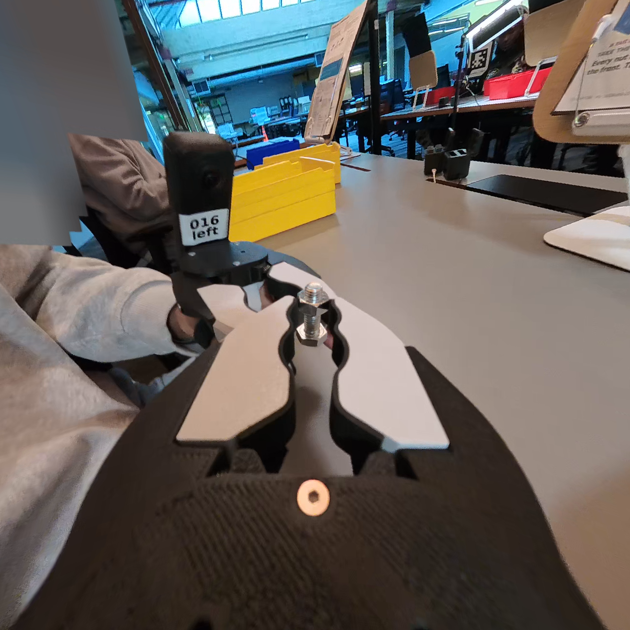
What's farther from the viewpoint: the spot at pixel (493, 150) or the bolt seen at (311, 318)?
the spot at pixel (493, 150)
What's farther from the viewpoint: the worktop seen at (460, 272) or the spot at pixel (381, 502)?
the worktop seen at (460, 272)
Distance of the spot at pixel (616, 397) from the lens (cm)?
19.0 cm
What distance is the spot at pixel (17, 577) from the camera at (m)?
0.166 m
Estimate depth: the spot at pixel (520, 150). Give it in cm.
162.4 cm
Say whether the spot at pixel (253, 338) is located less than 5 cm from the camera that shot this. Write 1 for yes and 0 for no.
0
